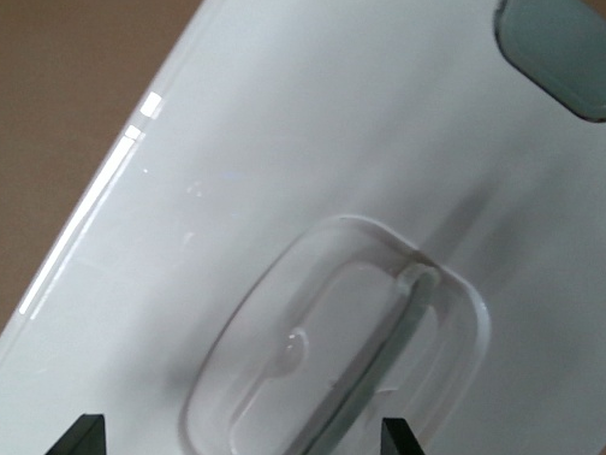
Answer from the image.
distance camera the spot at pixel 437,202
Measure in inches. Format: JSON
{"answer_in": 7.3}
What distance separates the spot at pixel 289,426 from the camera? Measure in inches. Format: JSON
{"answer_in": 7.5}
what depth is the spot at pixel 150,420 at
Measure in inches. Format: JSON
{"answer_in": 7.2}
